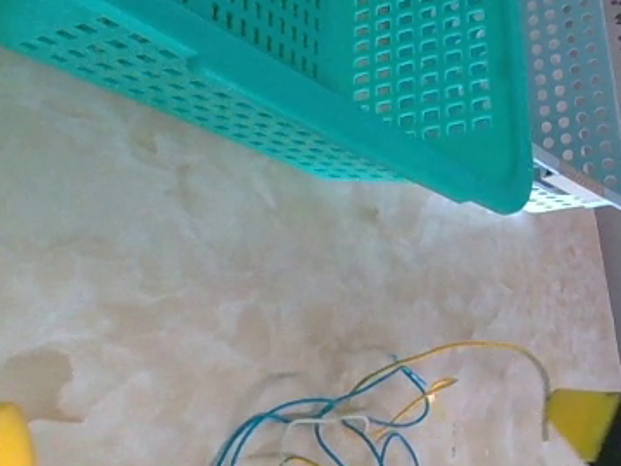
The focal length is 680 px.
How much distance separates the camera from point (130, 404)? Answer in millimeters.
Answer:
about 265 millimeters
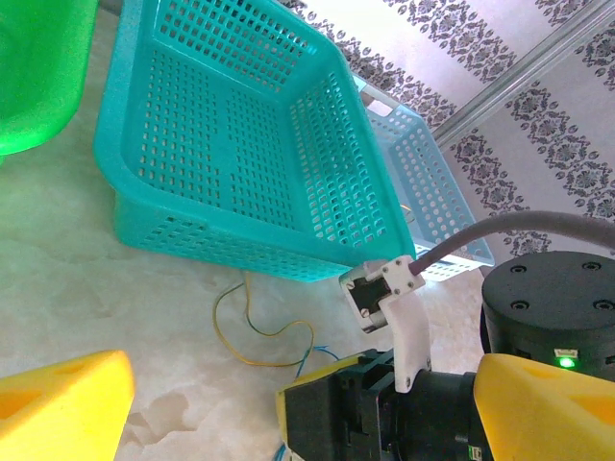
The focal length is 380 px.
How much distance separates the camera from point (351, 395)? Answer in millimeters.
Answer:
about 221 millimeters
